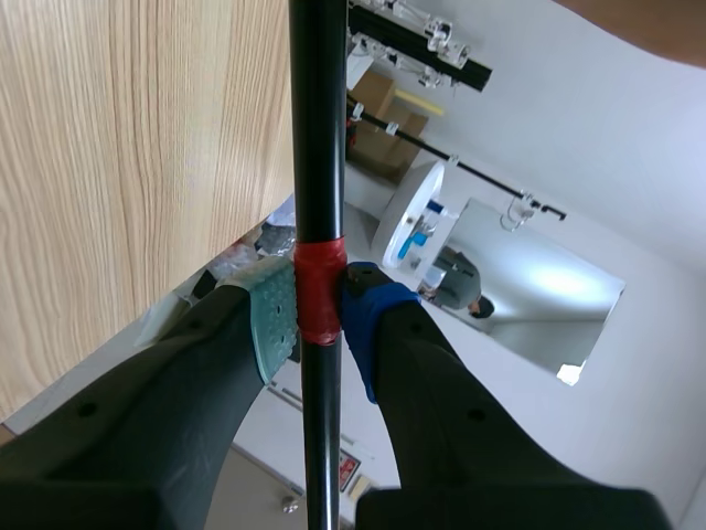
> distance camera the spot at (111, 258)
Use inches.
10.7 inches
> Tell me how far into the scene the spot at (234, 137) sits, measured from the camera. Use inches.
12.7 inches
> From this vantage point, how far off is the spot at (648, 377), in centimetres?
213.0 centimetres
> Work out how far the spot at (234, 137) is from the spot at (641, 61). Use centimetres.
144.0 centimetres
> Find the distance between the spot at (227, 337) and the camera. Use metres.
0.086 metres
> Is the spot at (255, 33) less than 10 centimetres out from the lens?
no
